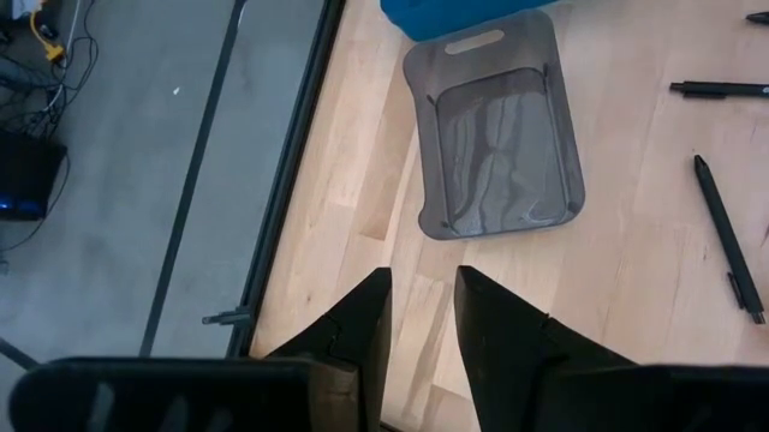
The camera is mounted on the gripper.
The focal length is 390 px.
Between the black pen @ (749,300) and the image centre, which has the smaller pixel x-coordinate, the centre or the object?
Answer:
the centre
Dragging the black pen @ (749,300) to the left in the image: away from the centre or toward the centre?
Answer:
toward the centre
